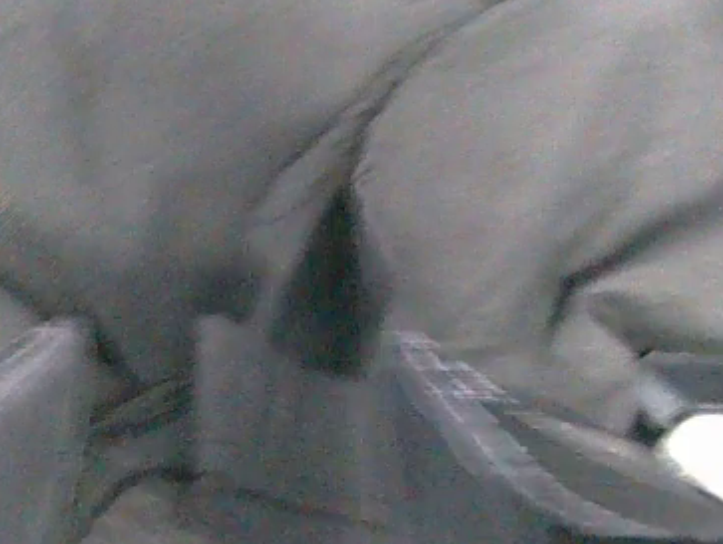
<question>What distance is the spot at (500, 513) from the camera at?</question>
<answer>2.9 in, roughly.</answer>
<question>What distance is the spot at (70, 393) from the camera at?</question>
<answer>5.0 in, roughly.</answer>
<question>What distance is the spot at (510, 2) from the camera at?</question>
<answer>7.2 in, roughly.</answer>
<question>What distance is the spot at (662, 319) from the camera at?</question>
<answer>8.7 in, roughly.</answer>
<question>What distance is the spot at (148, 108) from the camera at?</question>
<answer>5.7 in, roughly.</answer>
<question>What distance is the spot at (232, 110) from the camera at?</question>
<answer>6.1 in, roughly.</answer>
